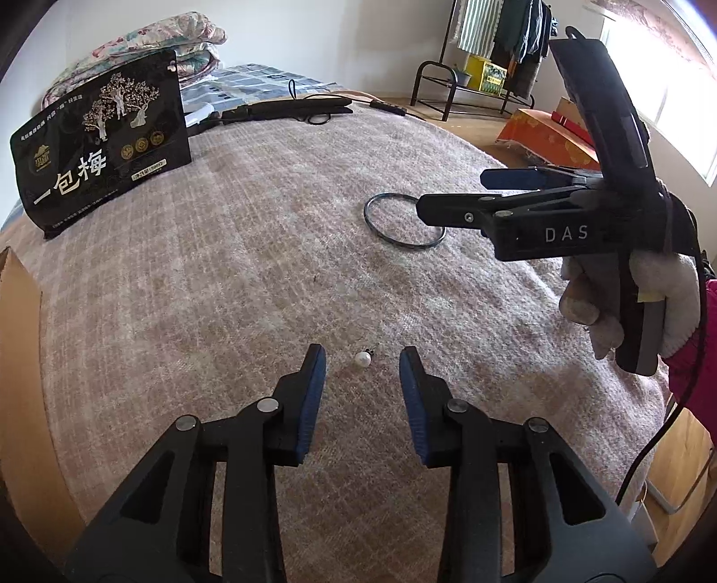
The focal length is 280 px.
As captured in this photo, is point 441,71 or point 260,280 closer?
point 260,280

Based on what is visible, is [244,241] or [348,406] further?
[244,241]

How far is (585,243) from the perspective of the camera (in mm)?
82

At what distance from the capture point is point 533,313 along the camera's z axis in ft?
0.589

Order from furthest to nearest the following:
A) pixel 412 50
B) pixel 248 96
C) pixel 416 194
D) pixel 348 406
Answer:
pixel 412 50
pixel 248 96
pixel 416 194
pixel 348 406

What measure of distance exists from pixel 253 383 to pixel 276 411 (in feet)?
0.225

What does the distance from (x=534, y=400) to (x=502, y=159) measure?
4.864ft

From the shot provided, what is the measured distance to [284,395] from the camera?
7.7 cm

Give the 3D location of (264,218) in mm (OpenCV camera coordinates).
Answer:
(-76, -51, 207)

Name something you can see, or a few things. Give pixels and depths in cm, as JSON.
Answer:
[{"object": "pink checked blanket", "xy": [251, 269], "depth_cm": 17.3}, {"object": "clothes rack", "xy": [450, 95], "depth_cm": 139.5}, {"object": "small white pearl earring", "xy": [362, 358], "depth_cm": 14.3}]

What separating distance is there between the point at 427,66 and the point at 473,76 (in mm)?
366

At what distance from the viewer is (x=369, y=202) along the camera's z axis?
230mm

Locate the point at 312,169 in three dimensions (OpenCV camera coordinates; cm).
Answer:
(-4.8, -11.4, 26.1)

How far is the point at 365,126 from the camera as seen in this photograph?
14.39 inches

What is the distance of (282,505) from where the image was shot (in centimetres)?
9.2

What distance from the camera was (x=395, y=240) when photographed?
0.204 metres

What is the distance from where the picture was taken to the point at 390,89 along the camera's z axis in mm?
1712

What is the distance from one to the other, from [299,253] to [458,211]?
4.24 inches
